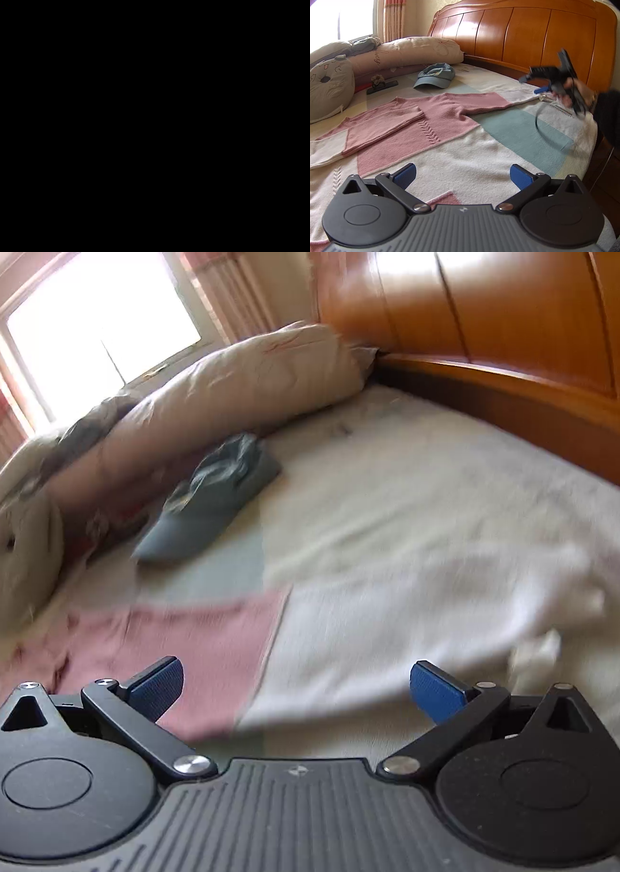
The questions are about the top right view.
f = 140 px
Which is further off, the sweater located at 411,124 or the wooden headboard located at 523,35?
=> the wooden headboard
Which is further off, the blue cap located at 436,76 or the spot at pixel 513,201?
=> the blue cap located at 436,76
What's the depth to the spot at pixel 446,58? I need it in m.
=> 0.836 m
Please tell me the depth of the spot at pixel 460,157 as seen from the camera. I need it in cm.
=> 26.1 cm
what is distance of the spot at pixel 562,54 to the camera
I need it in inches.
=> 11.4 in
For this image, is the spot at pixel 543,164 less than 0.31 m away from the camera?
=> yep
